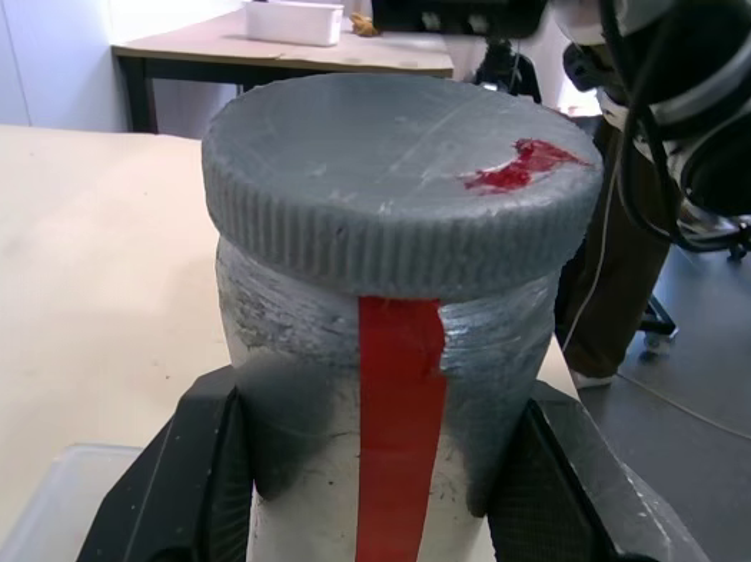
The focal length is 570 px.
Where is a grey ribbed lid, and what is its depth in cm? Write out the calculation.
Pixel: (356, 182)
Edge pixels: (204, 176), (596, 196)
Size in pixels = sqrt((596 - 204)^2 + (196 - 176)^2) = 393 px
Actual size ≈ 4.3 cm
Depth = focal length * actual size / size in pixels = 570 * 4.3 / 393 = 6.2 cm
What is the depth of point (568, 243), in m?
0.061
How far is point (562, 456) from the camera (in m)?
0.067
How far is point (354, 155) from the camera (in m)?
0.064
